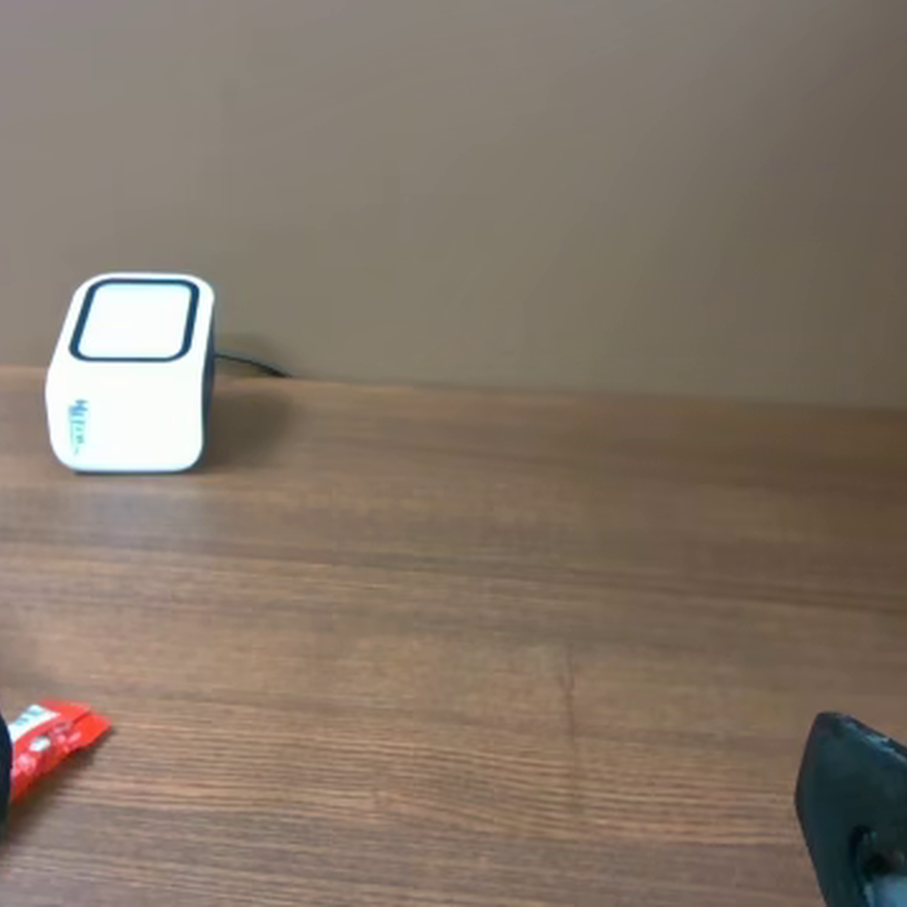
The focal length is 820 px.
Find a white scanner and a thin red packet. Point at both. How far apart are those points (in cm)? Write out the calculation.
White scanner: at (129, 366), depth ≈ 47.6 cm
Thin red packet: at (56, 726), depth ≈ 30.6 cm
Difference across the image ≈ 15.6 cm
Depth difference = 47.6 - 30.6 = 17.0 cm
Total distance = √(difference across the image² + depth difference²) = √(15.6² + 17.0²) = 23.1 cm
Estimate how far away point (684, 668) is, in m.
0.364
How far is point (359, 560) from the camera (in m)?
0.425
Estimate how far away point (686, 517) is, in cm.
47.7
